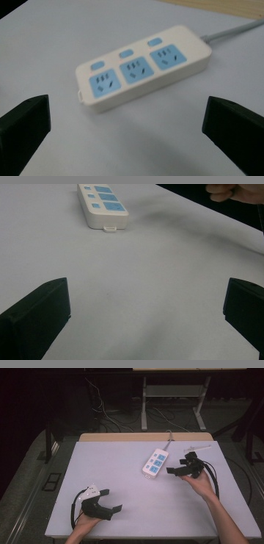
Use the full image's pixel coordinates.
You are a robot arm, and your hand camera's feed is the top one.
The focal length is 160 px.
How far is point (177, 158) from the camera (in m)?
0.159
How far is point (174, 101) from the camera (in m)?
0.192
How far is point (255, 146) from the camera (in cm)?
6.4
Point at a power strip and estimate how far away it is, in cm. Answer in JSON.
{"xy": [141, 73], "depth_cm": 19.1}
